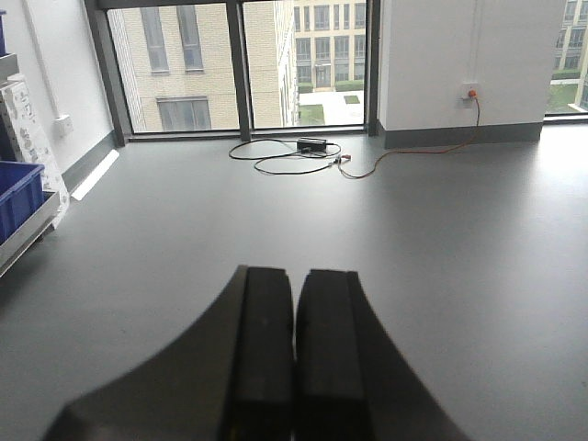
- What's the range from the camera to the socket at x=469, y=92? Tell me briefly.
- Approximately 2.55 m.
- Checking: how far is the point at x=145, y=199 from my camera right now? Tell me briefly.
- Somewhere near 2.25 m.
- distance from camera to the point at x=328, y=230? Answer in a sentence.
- The point at x=328, y=230 sits about 1.88 m away.
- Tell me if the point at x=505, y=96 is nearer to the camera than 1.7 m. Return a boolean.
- False
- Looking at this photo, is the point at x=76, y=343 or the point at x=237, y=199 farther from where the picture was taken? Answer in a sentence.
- The point at x=237, y=199 is farther.
